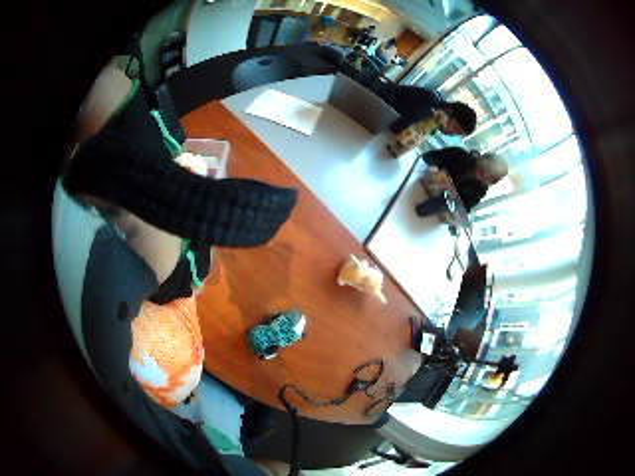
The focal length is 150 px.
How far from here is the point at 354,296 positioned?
44.8 cm

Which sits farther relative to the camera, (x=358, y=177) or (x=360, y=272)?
(x=358, y=177)

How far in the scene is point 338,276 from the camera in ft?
1.438

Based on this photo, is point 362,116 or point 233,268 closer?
point 233,268

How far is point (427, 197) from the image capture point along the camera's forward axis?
0.666m

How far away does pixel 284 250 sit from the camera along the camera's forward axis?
0.400 m

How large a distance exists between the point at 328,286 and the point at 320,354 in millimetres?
219

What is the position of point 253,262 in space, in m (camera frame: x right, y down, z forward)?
(-0.181, 0.087, 0.365)

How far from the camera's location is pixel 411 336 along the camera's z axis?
506mm

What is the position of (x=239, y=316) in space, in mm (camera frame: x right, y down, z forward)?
(-217, 227, 324)

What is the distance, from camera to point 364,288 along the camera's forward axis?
402 millimetres

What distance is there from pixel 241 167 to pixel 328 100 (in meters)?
0.518

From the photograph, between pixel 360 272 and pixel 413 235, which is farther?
pixel 413 235

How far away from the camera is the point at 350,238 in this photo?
47.9 cm

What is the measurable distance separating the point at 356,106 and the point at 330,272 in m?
0.682

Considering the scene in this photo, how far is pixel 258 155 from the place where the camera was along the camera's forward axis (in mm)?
418

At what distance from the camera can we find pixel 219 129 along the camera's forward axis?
0.379 meters

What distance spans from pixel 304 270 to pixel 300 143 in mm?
424

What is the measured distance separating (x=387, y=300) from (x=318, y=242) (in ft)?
1.114

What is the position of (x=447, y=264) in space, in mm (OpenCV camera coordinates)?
(673, 191, 643)

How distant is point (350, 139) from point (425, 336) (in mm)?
908
